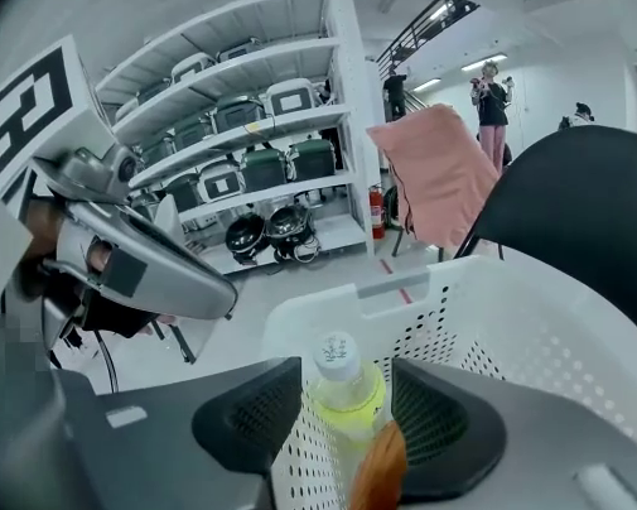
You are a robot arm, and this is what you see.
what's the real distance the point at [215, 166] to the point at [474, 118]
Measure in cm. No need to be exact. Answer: 526
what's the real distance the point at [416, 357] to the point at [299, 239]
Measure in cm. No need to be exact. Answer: 120
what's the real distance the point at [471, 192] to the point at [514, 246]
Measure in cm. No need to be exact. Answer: 57
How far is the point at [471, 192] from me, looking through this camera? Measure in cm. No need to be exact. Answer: 58
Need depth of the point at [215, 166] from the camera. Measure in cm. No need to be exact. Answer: 121
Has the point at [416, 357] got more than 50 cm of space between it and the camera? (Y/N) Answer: N
